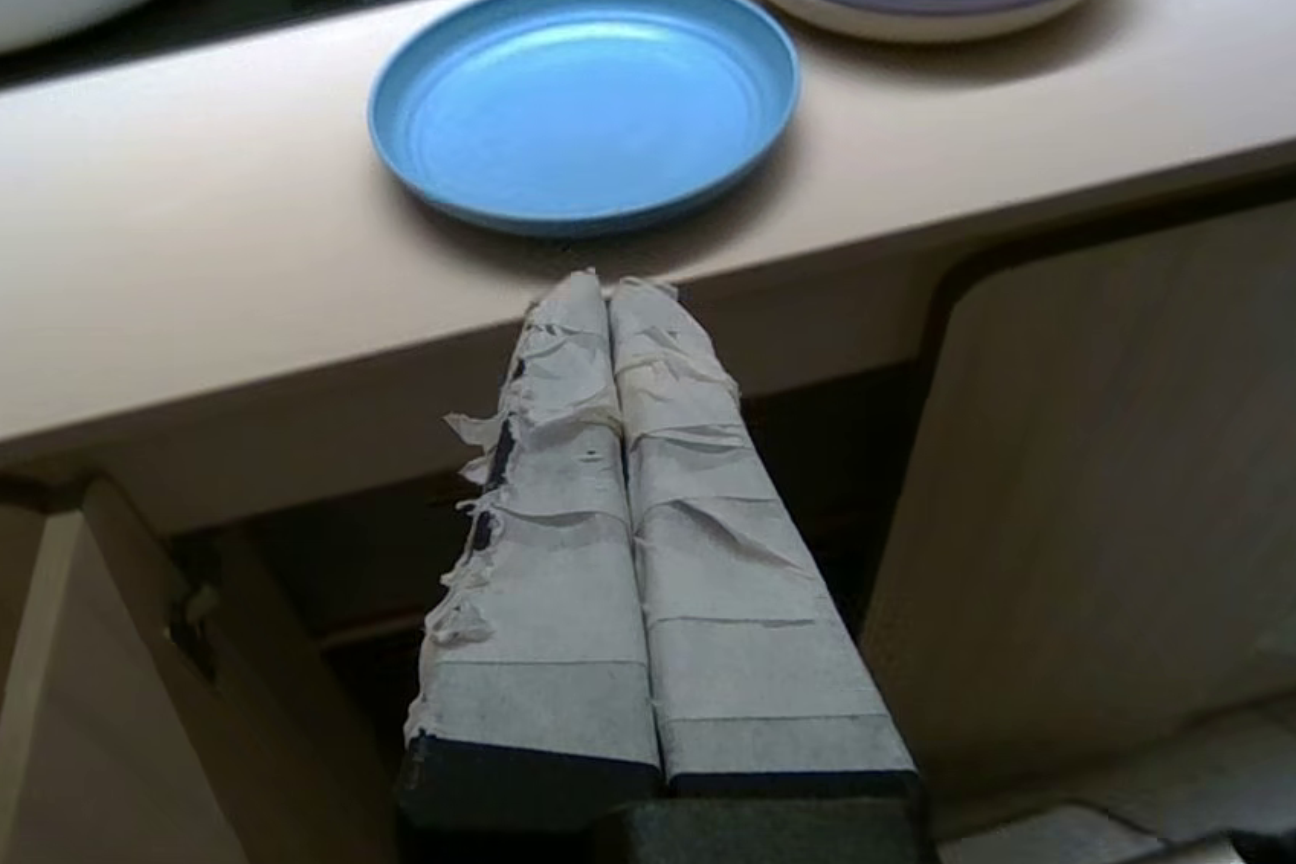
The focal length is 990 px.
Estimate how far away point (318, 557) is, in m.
0.804
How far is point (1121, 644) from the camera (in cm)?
82.4
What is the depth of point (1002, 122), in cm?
43.5
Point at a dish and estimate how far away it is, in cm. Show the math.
Pixel: (583, 99)
Edge pixels: (371, 136), (799, 75)
Apparent size = sqrt((799 - 371)**2 + (136 - 75)**2) = 432 px
Physical size ~ 19.5 cm
Distance = focal length * physical size / apparent size = 990 * 19.5 / 432 = 44.7 cm
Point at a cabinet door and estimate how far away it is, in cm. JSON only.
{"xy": [64, 713], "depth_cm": 37.2}
